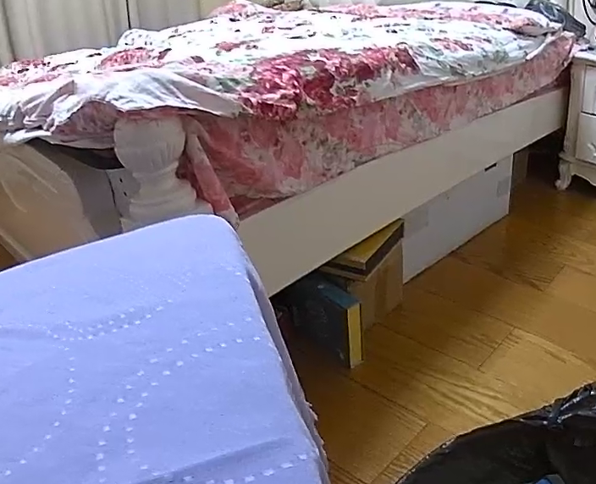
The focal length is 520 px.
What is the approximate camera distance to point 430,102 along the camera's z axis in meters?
1.097

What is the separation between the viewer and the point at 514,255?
4.651 feet

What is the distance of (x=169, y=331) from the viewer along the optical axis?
271 millimetres

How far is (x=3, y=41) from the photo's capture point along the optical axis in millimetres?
2361

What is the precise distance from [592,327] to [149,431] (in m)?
1.197

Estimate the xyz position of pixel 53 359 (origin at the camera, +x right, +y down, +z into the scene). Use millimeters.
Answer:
(-140, 60, 266)

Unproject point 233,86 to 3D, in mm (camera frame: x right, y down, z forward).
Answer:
(-95, -226, 725)

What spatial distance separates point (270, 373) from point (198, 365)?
3.7 centimetres

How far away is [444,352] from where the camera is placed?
108.5 cm

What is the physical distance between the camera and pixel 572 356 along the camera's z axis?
102.7 centimetres

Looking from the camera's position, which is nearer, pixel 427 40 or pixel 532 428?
pixel 532 428

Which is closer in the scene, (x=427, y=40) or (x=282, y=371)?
(x=282, y=371)

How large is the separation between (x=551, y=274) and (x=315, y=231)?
2.510 ft

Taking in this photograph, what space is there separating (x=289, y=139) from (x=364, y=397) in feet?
1.713

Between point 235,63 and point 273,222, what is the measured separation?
0.912 ft

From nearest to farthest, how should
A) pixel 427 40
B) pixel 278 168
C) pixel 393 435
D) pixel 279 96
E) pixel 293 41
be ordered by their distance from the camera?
pixel 279 96, pixel 278 168, pixel 393 435, pixel 293 41, pixel 427 40

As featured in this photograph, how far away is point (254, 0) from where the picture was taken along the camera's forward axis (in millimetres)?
3131

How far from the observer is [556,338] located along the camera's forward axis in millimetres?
1088

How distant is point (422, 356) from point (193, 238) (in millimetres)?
826

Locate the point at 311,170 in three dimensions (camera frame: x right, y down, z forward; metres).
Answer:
(0.021, -0.124, 0.893)

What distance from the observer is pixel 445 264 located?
4.601 feet

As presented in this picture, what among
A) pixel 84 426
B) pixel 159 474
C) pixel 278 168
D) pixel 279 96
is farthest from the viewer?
pixel 278 168

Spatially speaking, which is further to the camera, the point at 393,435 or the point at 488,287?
the point at 488,287
